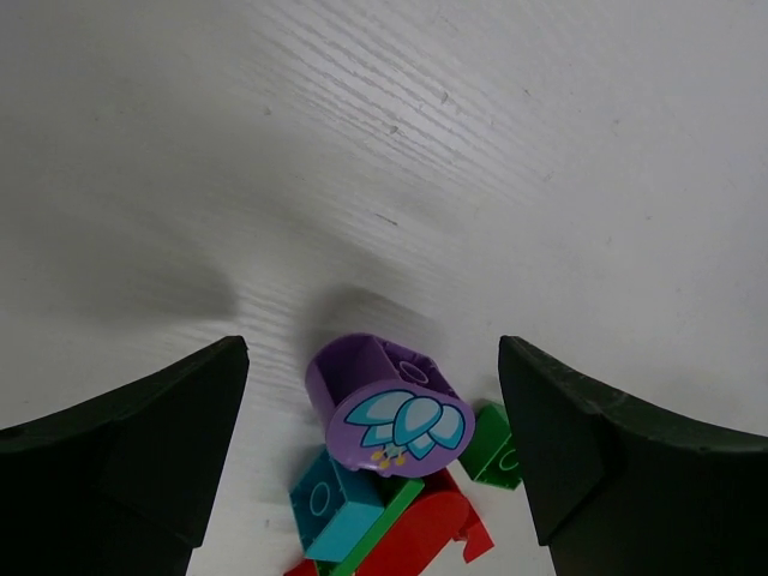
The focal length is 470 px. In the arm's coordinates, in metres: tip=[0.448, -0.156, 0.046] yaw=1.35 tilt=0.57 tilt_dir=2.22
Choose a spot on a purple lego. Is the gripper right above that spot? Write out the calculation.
Purple lego: at (390, 408)
Spot straight below the gripper: (342, 307)
Offset right in the image ≈ 0.006 m
Offset up in the image ≈ -0.026 m
Image right, in the arm's axes = (cos(yaw), sin(yaw)) = (cos(1.35), sin(1.35)) = (0.219, 0.976)
Image up, in the arm's axes = (-sin(yaw), cos(yaw)) = (-0.976, 0.219)
Move = offset right * image right + offset up * image up = 0.006 * (0.219, 0.976) + (-0.026) * (-0.976, 0.219) = (0.027, 0.000) m
New position = tip + move = (0.448, -0.156) + (0.027, 0.000) = (0.475, -0.156) m
Distance to move = sqrt(0.027^2 + 0.000^2) = 0.027 m
Lined up (within 0.02 m)? 0.027 >= 0.02, so no
